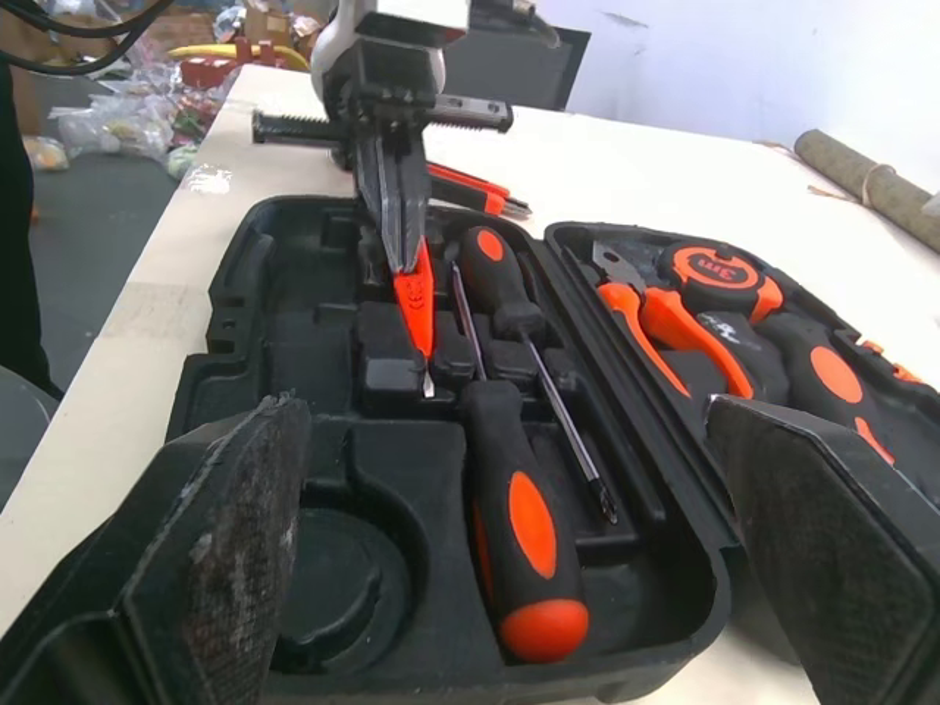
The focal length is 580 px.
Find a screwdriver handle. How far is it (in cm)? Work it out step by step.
Location: (491, 270)
Endpoints: (474, 298), (521, 275)
Size in pixels = √((521 − 474)² + (298 − 275)²) = 52 px
True size ≈ 2.6 cm
Distance from the camera = focal length × true size ÷ size in pixels = 580 × 2.6 ÷ 52 = 29.0 cm
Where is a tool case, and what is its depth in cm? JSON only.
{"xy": [354, 595], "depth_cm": 14.5}
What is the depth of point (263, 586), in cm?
7.3
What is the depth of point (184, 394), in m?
0.177
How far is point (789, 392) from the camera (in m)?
0.246
